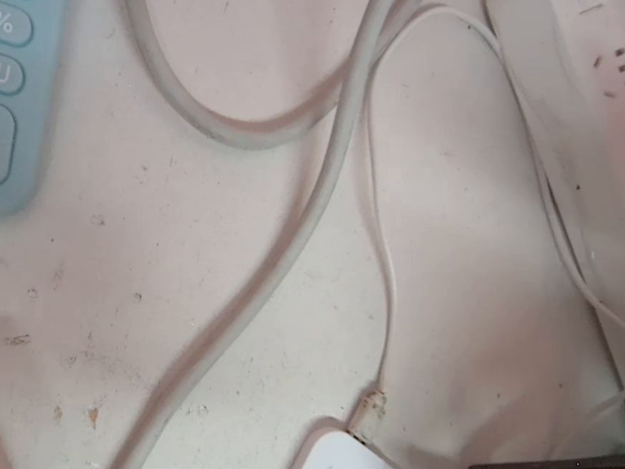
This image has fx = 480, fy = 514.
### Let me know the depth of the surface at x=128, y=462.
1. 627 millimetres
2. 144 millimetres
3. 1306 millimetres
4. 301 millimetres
2.

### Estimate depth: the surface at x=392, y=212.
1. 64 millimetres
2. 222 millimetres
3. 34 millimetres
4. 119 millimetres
2.

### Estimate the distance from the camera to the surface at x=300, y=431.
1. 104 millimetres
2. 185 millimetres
2.

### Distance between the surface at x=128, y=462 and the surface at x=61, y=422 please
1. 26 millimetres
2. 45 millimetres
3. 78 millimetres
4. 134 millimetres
1.

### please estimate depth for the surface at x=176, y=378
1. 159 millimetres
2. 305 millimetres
1.

